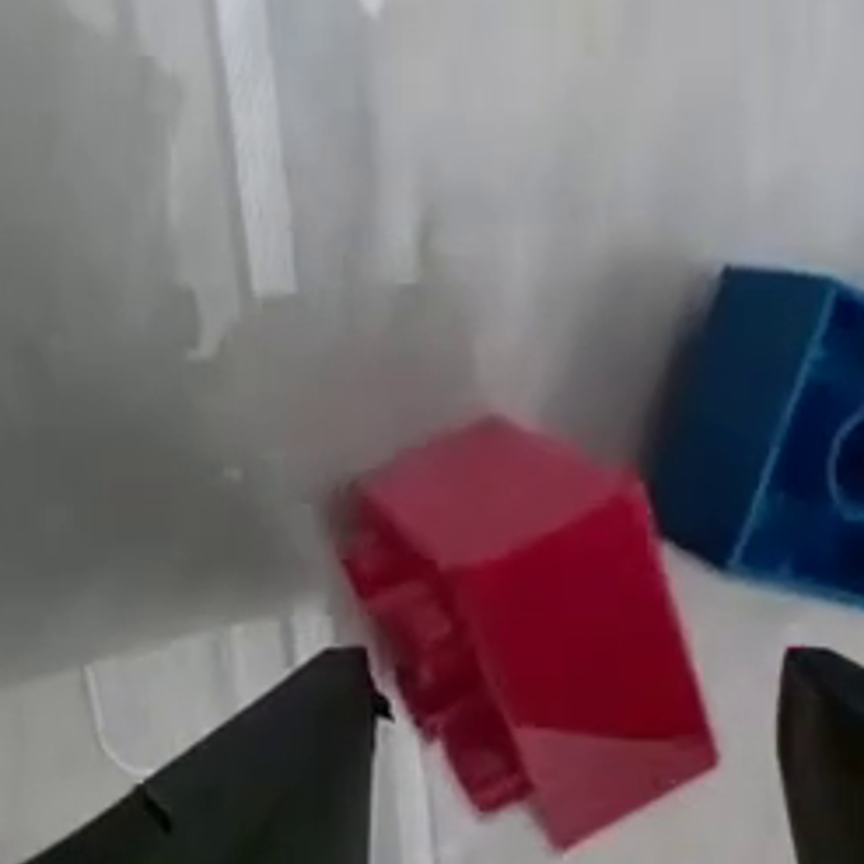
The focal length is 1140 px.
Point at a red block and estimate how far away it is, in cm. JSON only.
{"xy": [501, 557], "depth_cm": 9.9}
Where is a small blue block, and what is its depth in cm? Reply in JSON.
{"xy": [844, 407], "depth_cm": 12.1}
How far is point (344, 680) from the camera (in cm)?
9.7
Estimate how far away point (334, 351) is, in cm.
12.3
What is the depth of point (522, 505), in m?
0.107
